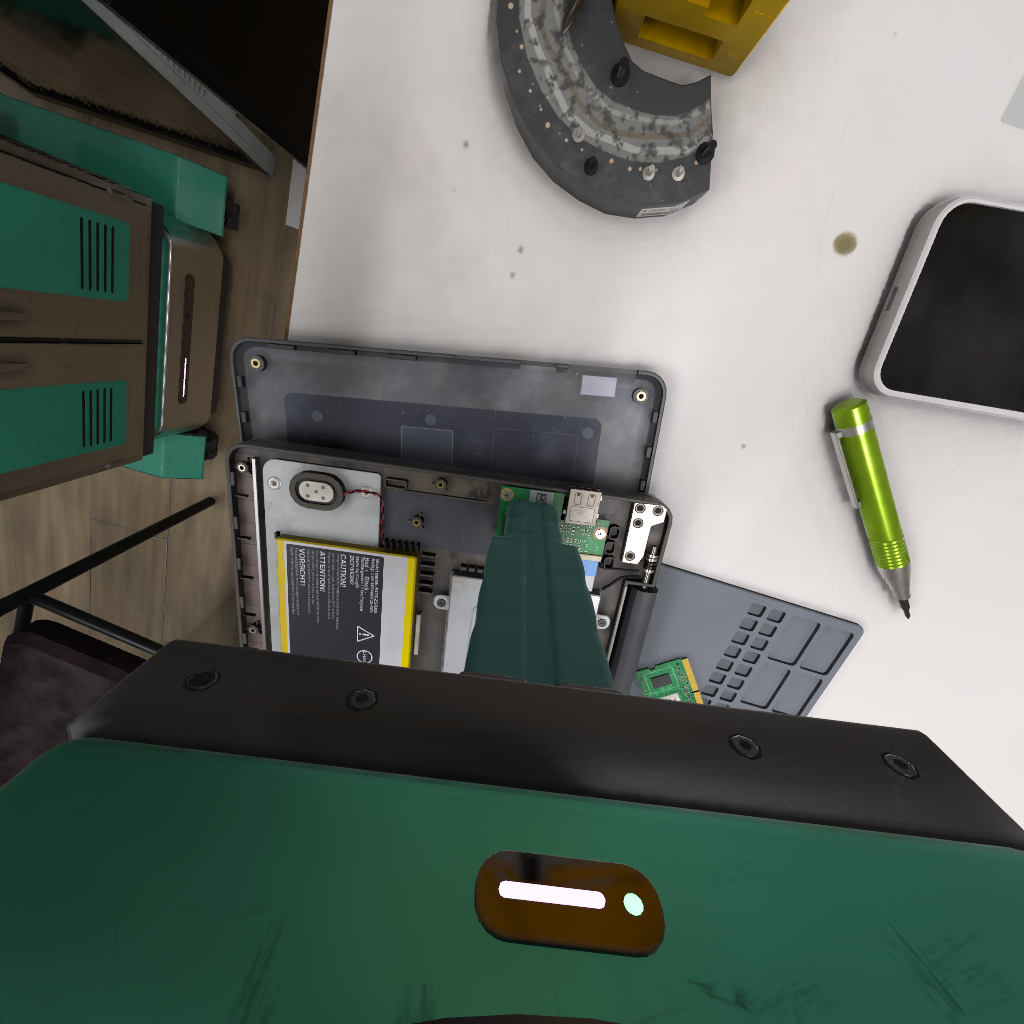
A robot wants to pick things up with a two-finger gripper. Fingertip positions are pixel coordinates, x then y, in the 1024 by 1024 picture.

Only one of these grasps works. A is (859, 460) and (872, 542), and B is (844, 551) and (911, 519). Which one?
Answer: B

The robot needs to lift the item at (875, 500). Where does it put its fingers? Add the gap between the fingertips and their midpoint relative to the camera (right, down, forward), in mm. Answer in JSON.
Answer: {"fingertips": [[831, 533], [909, 500]], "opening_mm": 37, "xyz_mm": [175, 3, 223]}

